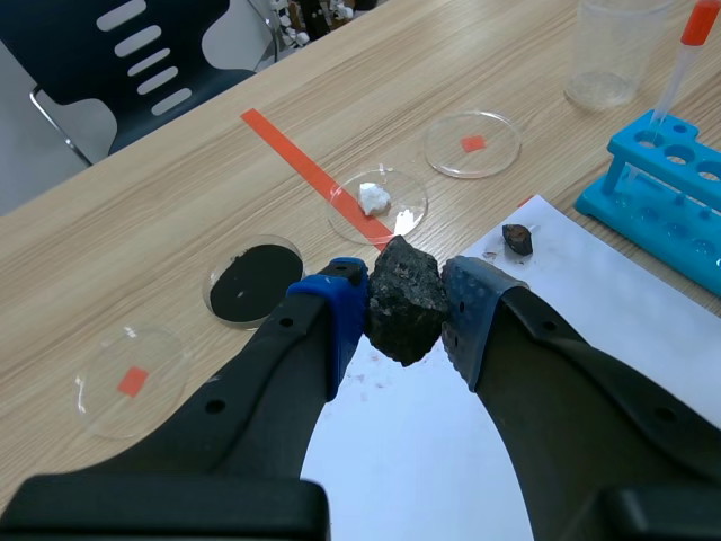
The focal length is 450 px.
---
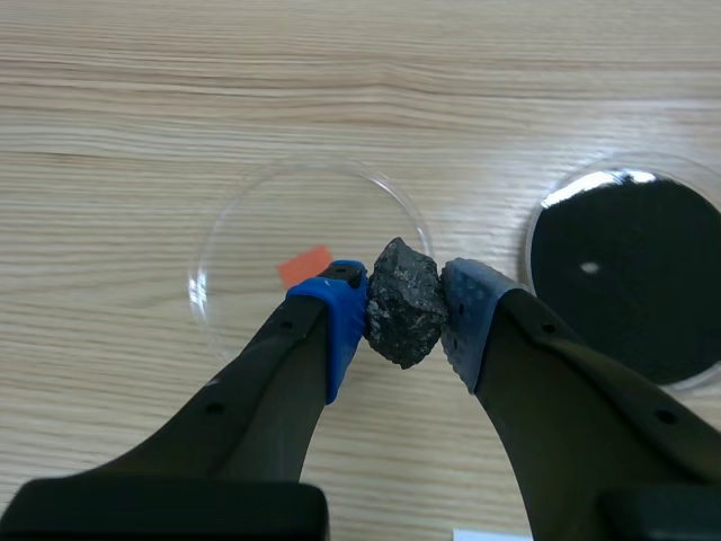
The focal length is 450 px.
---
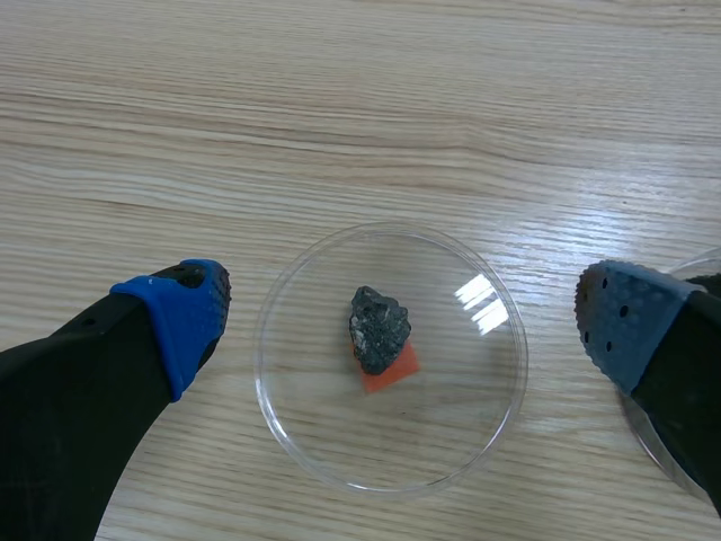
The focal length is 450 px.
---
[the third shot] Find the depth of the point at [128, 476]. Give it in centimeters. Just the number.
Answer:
15.5
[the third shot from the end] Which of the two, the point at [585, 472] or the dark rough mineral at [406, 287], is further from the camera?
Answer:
dark rough mineral at [406, 287]
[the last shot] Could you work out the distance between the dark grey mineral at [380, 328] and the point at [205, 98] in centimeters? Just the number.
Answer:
13.2
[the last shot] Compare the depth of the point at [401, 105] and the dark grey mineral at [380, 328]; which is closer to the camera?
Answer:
dark grey mineral at [380, 328]
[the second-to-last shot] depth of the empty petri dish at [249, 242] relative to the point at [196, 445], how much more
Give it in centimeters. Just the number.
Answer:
11.8
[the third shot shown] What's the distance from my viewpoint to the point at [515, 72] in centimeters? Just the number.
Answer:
19.4
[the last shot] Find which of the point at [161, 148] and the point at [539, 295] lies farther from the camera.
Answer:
point at [161, 148]
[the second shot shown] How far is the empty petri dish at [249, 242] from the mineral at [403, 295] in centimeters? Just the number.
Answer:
8.3
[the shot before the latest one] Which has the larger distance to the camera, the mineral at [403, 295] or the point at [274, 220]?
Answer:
point at [274, 220]
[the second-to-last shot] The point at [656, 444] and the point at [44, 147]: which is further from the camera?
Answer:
point at [44, 147]
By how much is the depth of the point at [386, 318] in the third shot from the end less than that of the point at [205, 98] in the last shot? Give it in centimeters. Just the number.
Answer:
6.9
